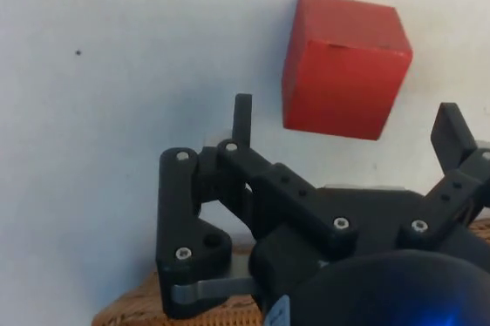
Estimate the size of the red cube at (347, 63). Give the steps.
Real span ≈ 6.5 cm
Opposite edges: (335, 134), (358, 2)
Apparent span = √((358 - 335)² + (134 - 2)²) = 134 px
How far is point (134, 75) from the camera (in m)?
0.288
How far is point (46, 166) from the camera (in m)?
0.331
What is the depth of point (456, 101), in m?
0.304
